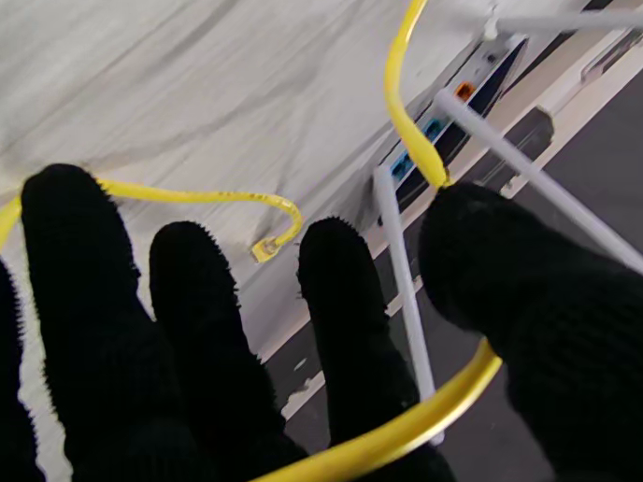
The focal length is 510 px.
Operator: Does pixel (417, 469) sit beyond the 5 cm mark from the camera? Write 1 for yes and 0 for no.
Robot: 1
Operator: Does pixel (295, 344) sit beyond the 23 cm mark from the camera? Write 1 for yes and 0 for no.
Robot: 1
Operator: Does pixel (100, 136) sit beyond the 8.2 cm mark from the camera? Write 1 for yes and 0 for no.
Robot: 1
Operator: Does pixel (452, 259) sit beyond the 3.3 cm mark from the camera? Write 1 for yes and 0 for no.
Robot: 1
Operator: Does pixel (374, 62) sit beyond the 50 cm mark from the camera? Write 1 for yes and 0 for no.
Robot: 0
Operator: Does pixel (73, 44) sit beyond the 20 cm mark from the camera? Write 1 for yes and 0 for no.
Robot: 0
